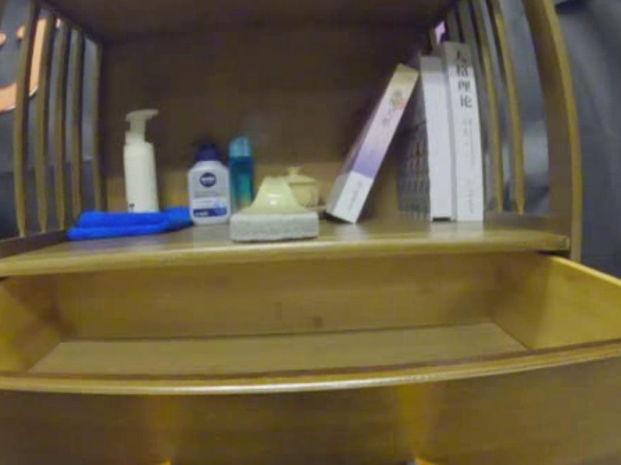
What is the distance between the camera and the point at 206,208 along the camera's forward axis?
0.64 m

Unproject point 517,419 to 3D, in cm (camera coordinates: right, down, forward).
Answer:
(7.4, 7.2, 13.1)

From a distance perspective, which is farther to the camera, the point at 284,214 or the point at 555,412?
the point at 284,214

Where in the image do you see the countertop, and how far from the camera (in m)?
(282, 243), 0.349 m

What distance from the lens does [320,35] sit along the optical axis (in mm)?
667

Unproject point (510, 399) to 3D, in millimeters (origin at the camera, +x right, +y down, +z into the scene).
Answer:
(68, 62, 130)

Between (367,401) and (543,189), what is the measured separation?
108.2 cm

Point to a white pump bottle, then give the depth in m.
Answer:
[141,163], 0.586 m

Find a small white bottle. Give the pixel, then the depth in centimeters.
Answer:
[209,188], 63.6 centimeters

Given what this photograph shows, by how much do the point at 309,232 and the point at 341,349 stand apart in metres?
0.14

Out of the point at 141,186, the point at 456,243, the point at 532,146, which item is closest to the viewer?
the point at 456,243

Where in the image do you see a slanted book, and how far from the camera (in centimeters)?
(371, 143), 53.4 centimeters

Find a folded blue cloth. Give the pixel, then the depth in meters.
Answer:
[127, 224], 0.525 meters

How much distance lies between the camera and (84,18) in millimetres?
520

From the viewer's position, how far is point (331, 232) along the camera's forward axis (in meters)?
0.42

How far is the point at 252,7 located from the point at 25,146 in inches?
15.22

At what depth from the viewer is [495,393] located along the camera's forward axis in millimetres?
129

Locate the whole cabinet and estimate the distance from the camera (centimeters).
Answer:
[261,65], 66.4 centimeters

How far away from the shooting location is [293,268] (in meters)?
0.44

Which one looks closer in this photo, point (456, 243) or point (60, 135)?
point (456, 243)

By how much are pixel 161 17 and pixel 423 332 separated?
24.20 inches

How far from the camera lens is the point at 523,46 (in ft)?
3.31

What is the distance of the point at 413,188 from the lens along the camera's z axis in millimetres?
600
